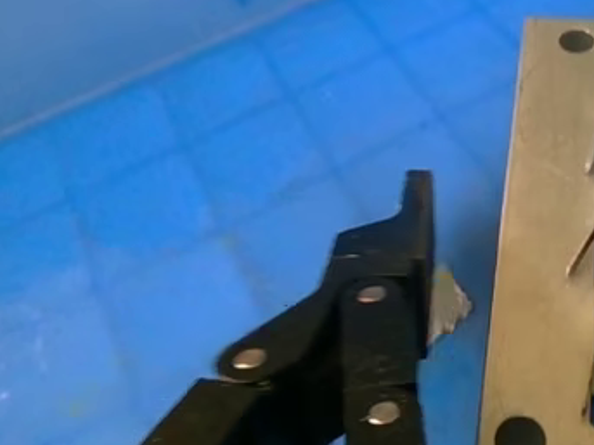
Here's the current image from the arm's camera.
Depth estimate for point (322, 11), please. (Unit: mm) 254 millimetres.
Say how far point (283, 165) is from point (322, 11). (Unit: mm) 64 millimetres.
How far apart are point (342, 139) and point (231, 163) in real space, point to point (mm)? 33 millimetres.
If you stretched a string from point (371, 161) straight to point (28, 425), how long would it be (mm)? 106 millimetres.
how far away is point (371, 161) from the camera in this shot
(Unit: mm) 214 millimetres.
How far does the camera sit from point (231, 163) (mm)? 228 millimetres.
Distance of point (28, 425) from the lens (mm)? 200 millimetres.
